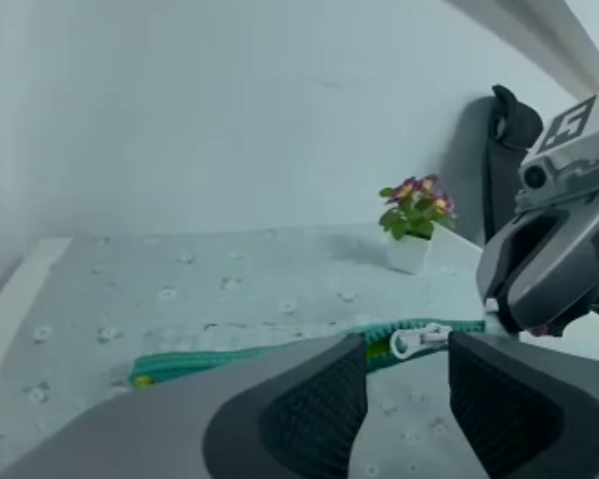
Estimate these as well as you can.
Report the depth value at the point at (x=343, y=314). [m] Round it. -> about 0.34m
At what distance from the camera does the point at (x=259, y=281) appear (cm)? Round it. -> about 39cm
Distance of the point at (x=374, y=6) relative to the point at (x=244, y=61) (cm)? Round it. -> about 29cm
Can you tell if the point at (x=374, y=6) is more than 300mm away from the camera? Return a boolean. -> true
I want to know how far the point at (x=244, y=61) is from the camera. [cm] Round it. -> about 44cm
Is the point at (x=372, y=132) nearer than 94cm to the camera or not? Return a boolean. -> true
